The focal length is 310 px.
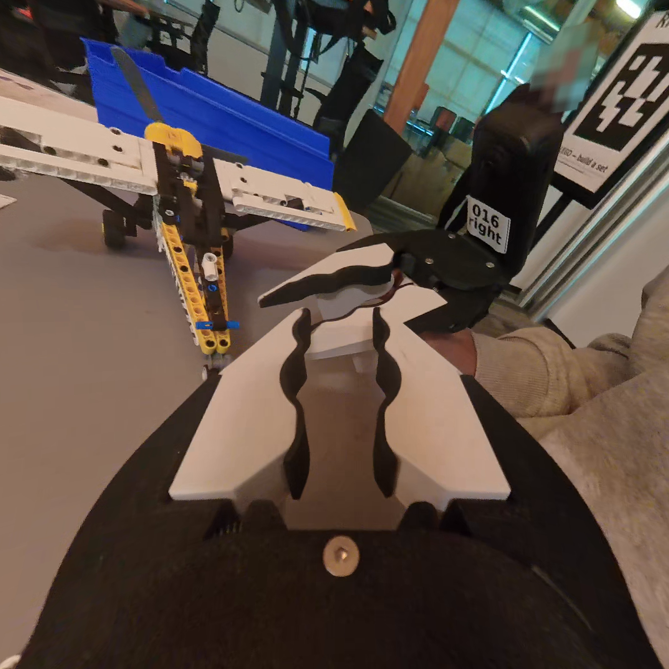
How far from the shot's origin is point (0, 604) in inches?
4.35

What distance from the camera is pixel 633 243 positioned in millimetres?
2161

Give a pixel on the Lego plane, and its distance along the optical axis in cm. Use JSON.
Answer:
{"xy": [185, 200], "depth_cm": 20.5}

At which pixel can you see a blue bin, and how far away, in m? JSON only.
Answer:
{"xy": [217, 120], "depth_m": 0.376}

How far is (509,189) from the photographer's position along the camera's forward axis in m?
0.176

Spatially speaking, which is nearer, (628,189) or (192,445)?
(192,445)

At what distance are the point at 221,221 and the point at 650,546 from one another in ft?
0.965

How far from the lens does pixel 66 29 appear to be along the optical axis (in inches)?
67.31

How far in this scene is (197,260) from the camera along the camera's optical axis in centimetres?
20.1

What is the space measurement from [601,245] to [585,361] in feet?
9.206

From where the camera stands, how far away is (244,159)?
0.313 meters

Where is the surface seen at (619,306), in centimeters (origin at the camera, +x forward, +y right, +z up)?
(213.0, 202.1, 19.4)

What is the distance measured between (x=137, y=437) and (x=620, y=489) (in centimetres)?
24.0

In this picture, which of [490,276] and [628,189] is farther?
[628,189]

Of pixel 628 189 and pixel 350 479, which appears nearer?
pixel 350 479

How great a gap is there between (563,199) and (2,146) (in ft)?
2.766

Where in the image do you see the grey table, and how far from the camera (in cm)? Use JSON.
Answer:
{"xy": [57, 335], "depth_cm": 19.8}

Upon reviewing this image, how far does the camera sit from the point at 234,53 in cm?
506.6

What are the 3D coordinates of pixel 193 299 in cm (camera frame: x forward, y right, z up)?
(20.0, -8.9, 2.1)

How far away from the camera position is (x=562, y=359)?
0.286 metres
